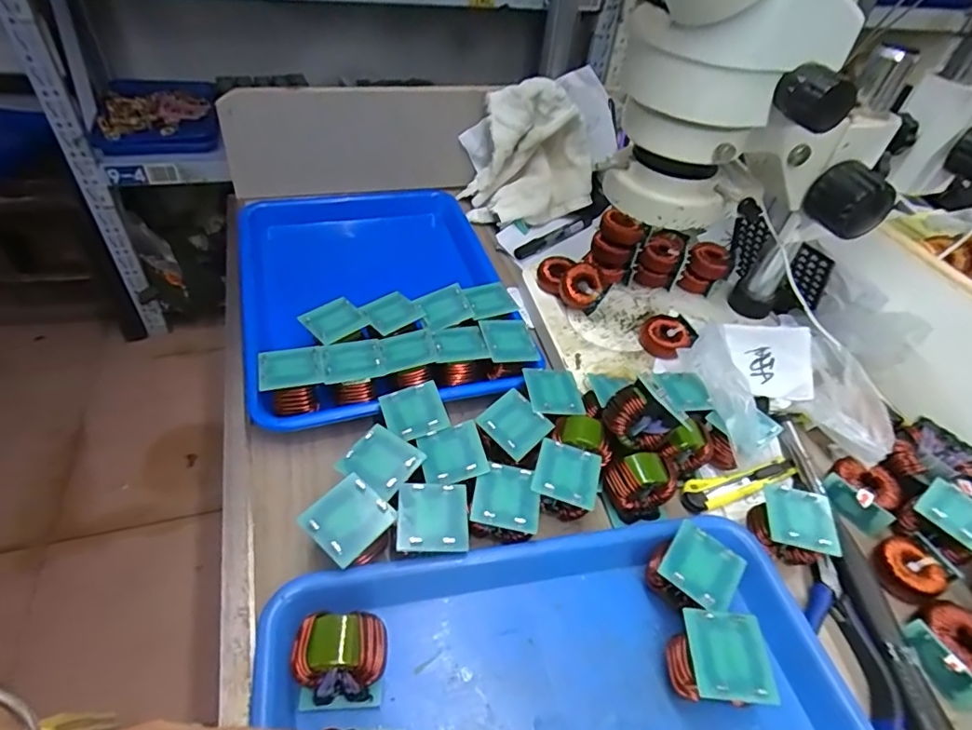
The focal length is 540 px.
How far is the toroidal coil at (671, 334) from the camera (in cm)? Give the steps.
Edges: (638, 337), (696, 337)
True size across the line of sight ≈ 5.4 cm
Size in the image = 696 − 638 = 58 px
Distance = focal length × true size ÷ size in the image = 540 × 5.4 ÷ 58 = 50.3 cm
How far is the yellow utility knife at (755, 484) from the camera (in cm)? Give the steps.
Edges: (680, 499), (795, 474)
True size across the line of sight ≈ 9.5 cm
Size in the image = √((795 − 680)² + (499 − 474)²) = 118 px
Distance = focal length × true size ÷ size in the image = 540 × 9.5 ÷ 118 = 43.5 cm
